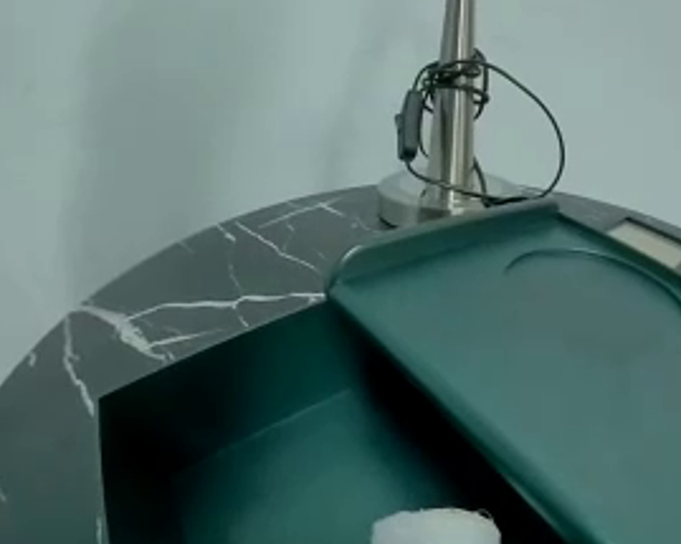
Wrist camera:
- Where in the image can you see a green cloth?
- Not in this picture.
- is the camera less than 28 centimeters away from the spot at pixel (360, 454)
- Yes.
- Could you estimate how far the dark green box at pixel (226, 482) is from the camera?
- 15.1 centimeters.
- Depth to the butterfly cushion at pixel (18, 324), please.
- No butterfly cushion in this image.
